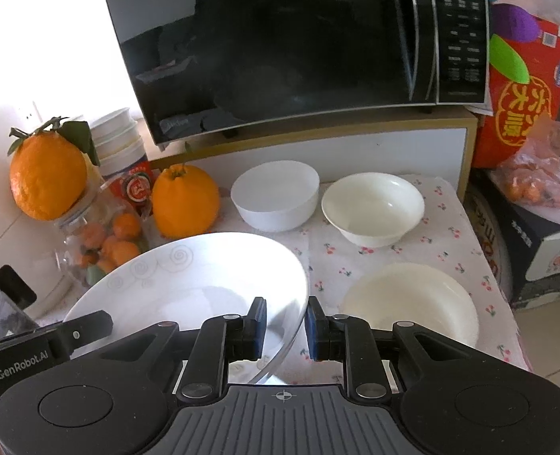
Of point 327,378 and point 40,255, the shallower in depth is point 327,378.
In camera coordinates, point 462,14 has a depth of 23 centimeters.
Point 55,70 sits 50 centimeters from the camera.
